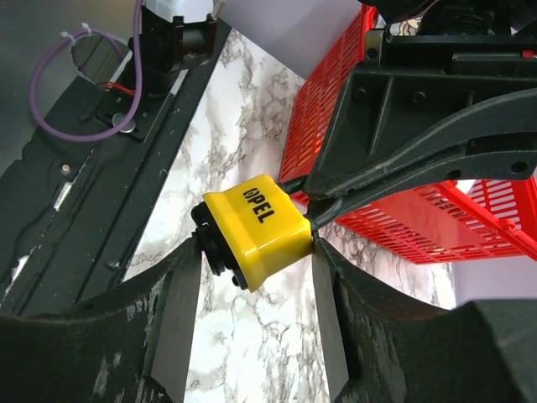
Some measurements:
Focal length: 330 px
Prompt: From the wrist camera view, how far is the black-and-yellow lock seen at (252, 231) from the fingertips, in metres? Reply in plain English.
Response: The Euclidean distance from the gripper fingertips to the black-and-yellow lock seen at (252, 231) is 0.017m.

